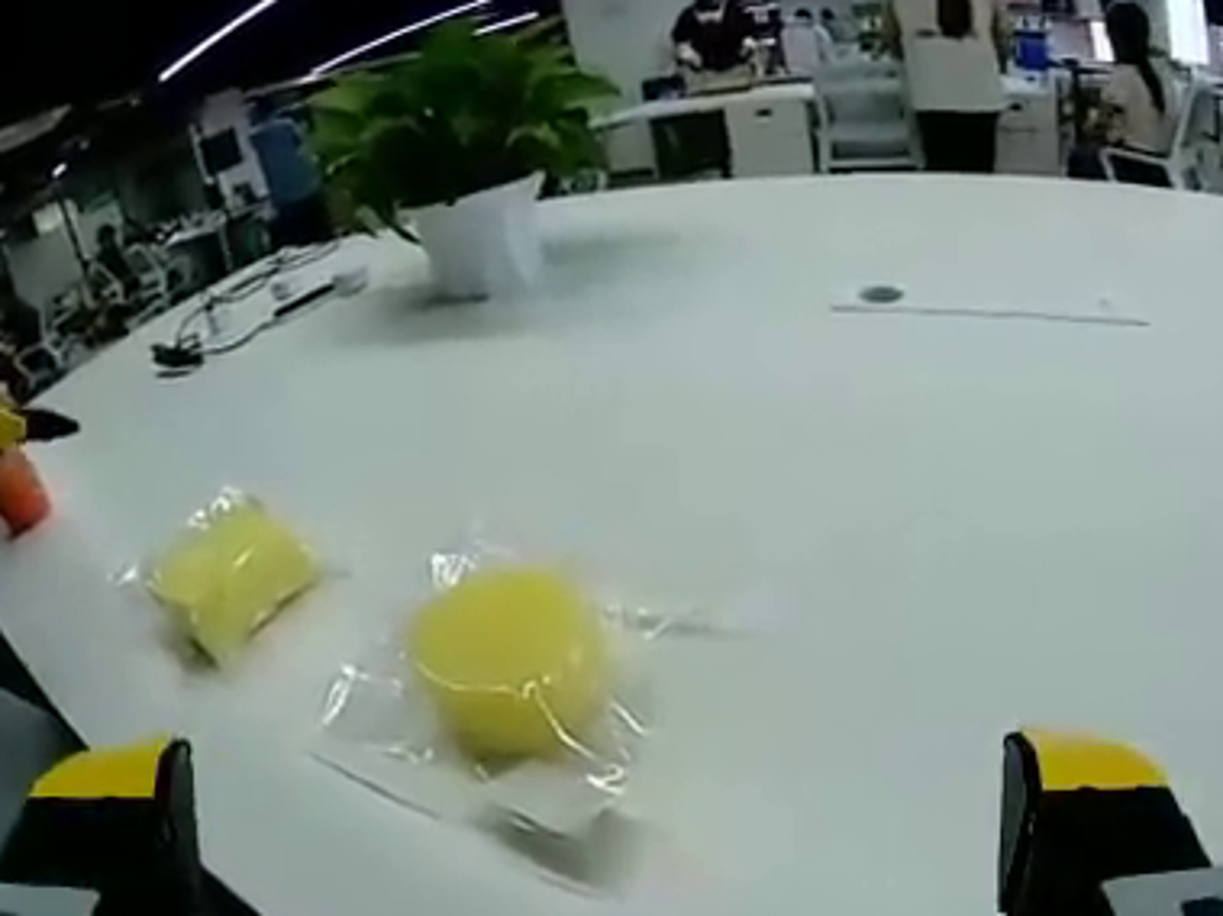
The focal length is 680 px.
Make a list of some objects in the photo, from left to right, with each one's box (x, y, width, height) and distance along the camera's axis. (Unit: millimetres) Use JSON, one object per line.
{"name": "white office chair", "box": [129, 245, 45, 74], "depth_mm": 4841}
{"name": "round yellow packaged item", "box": [152, 506, 164, 158], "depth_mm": 333}
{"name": "black cable", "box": [152, 242, 184, 135], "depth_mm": 978}
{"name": "black monitor", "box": [197, 129, 45, 48], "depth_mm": 4755}
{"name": "potted green plant", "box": [310, 19, 306, 281], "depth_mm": 670}
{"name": "round yellow packaged item", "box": [410, 568, 203, 193], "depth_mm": 250}
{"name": "white office chair", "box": [813, 61, 107, 110], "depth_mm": 2747}

